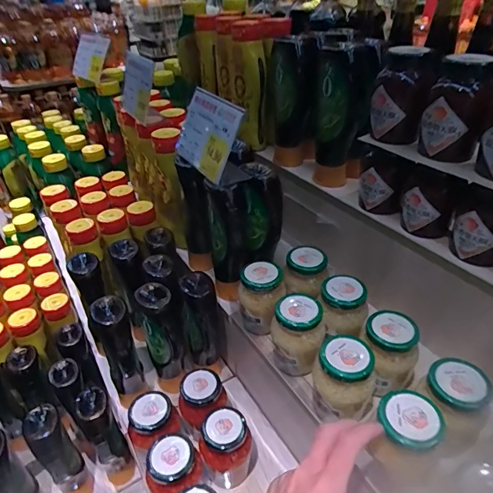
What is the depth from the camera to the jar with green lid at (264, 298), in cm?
57.3
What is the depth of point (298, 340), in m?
0.491
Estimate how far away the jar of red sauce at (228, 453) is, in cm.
54.7
